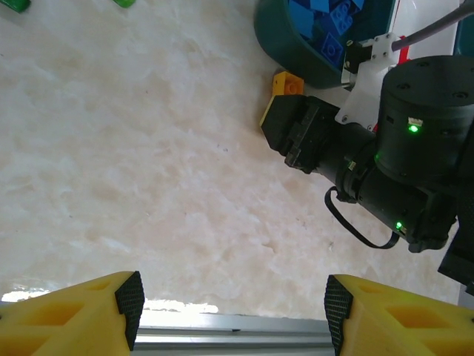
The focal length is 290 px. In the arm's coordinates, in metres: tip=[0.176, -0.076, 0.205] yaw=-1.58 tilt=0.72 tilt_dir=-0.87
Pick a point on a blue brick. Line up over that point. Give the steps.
Blue brick: at (301, 16)
Going straight down, the gripper lands at: (112, 216)
Offset right in the image ≈ 0.194 m
Offset up in the image ≈ 0.216 m
Image right, in the arm's axes = (cos(yaw), sin(yaw)) = (cos(-1.58), sin(-1.58)) = (-0.009, -1.000)
Image up, in the arm's axes = (-sin(yaw), cos(yaw)) = (1.000, -0.009)
Move = offset right × image right + offset up × image up = 0.194 × (-0.009, -1.000) + 0.216 × (1.000, -0.009) = (0.214, -0.196) m
Target = tip + move = (0.176, -0.076) + (0.214, -0.196) = (0.390, -0.272) m
Distance to move = √(0.214² + (-0.196)²) = 0.290 m
Lined up before moving (within 0.02 m)? 0.290 ≥ 0.02, so no
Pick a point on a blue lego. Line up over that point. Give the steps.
Blue lego: at (336, 22)
Going straight down, the gripper lands at: (112, 216)
Offset right in the image ≈ 0.270 m
Offset up in the image ≈ 0.236 m
Image right, in the arm's axes = (cos(yaw), sin(yaw)) = (cos(-1.58), sin(-1.58)) = (-0.009, -1.000)
Image up, in the arm's axes = (-sin(yaw), cos(yaw)) = (1.000, -0.009)
Move = offset right × image right + offset up × image up = 0.270 × (-0.009, -1.000) + 0.236 × (1.000, -0.009) = (0.234, -0.272) m
Target = tip + move = (0.176, -0.076) + (0.234, -0.272) = (0.410, -0.348) m
Distance to move = √(0.234² + (-0.272)²) = 0.359 m
Lined up before moving (within 0.02 m)? 0.359 ≥ 0.02, so no
